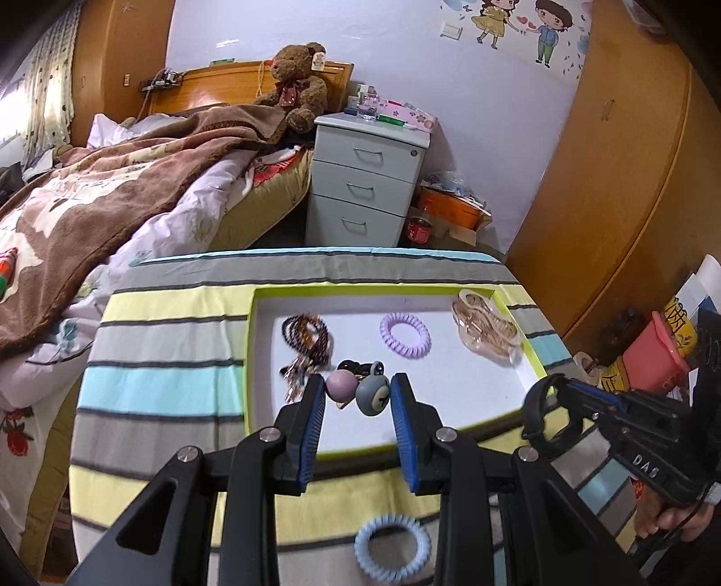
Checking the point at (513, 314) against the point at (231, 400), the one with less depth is the point at (231, 400).
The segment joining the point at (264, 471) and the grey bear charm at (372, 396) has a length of 0.063m.
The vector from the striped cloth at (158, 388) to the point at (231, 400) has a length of 0.070m.
